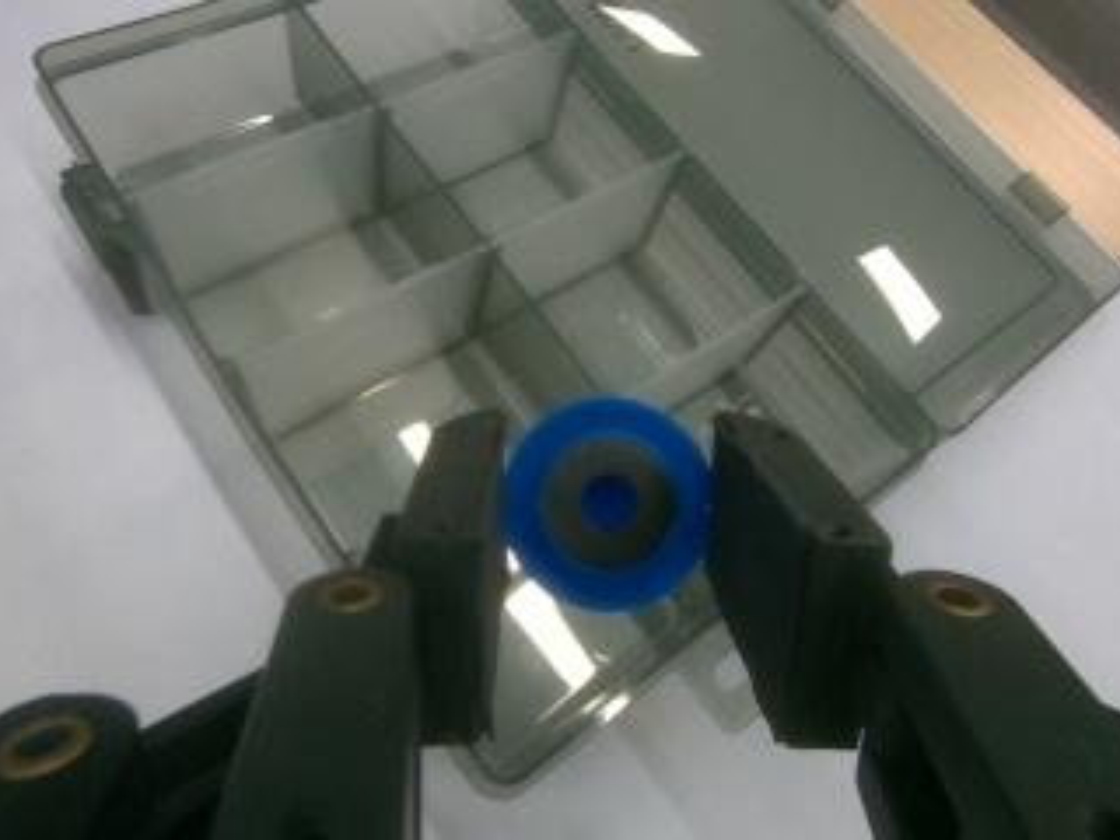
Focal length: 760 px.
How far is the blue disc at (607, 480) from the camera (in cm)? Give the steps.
Actual size ≈ 2.5 cm
Opposite edges: (607, 397), (607, 610)
Apparent size = 610 − 397 = 213 px
Depth = focal length × actual size ÷ apparent size = 760 × 2.5 ÷ 213 = 8.9 cm
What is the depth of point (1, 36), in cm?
22.4
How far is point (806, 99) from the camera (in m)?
0.27
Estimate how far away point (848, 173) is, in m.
0.26
